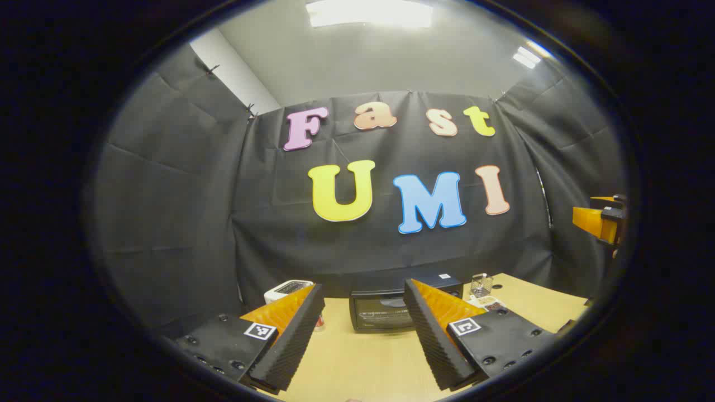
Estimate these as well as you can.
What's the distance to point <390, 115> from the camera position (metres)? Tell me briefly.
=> The camera is separated from point <390, 115> by 0.997 metres.
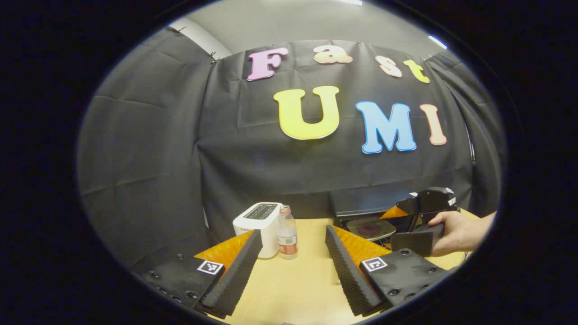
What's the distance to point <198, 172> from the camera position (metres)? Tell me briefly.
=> The camera is separated from point <198, 172> by 0.714 metres.
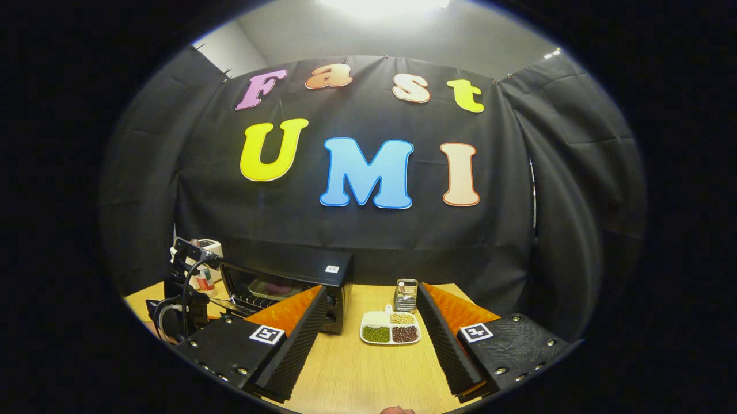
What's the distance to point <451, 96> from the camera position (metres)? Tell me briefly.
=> The camera is separated from point <451, 96> by 0.660 metres.
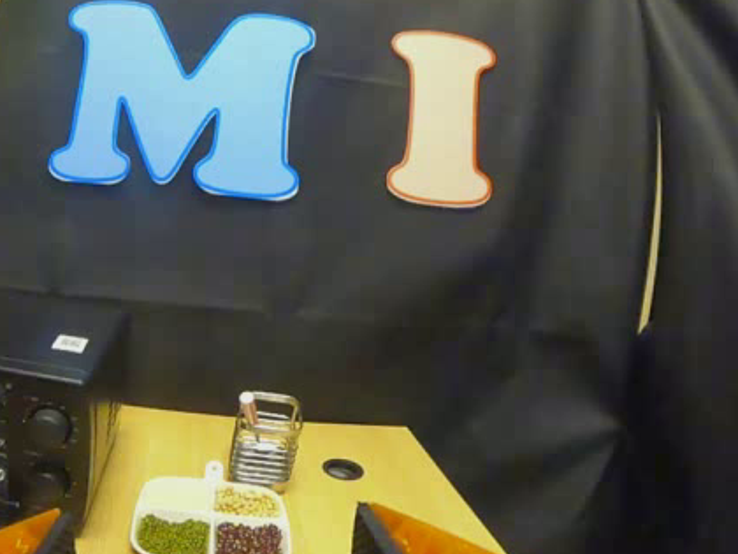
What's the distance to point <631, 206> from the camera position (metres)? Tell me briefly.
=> The camera is separated from point <631, 206> by 0.856 metres.
